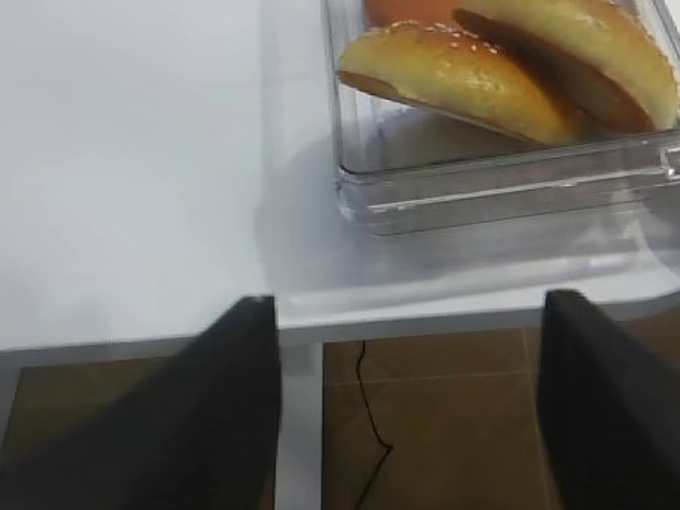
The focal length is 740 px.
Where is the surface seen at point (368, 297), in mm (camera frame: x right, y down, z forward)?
(11, 16, 288)

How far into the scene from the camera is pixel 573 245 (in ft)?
0.936

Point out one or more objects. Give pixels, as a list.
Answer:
- clear bin (677,147)

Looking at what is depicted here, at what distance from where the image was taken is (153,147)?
0.342 metres

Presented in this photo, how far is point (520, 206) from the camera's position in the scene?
256 mm

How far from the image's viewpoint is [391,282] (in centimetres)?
28.9

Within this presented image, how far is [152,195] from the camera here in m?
0.328

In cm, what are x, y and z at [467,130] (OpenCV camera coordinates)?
(4.8, -4.7, 27.5)

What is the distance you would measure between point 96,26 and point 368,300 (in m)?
0.218

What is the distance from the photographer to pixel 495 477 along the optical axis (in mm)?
1068

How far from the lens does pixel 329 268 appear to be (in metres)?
0.296

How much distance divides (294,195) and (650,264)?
0.146 meters

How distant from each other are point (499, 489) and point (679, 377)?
3.404 feet

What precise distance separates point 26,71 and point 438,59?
236mm

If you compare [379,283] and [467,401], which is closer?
[379,283]

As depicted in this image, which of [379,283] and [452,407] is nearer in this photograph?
[379,283]

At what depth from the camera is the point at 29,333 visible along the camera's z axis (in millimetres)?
302

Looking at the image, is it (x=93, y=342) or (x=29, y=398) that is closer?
(x=93, y=342)
